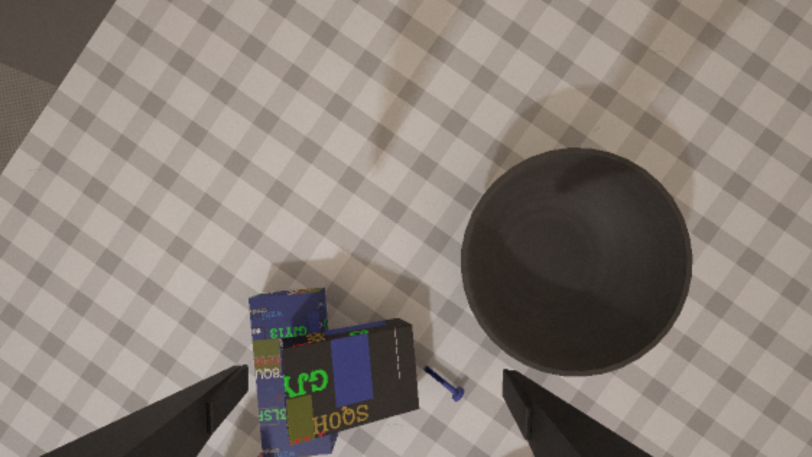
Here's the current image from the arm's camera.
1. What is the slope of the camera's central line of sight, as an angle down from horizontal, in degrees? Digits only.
89
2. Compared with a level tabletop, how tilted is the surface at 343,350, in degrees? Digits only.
23
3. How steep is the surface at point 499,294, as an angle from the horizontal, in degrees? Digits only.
38
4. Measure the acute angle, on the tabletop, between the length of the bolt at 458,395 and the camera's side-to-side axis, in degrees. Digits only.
38
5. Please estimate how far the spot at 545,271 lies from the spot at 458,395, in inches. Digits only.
4
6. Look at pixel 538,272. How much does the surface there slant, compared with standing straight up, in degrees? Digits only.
90
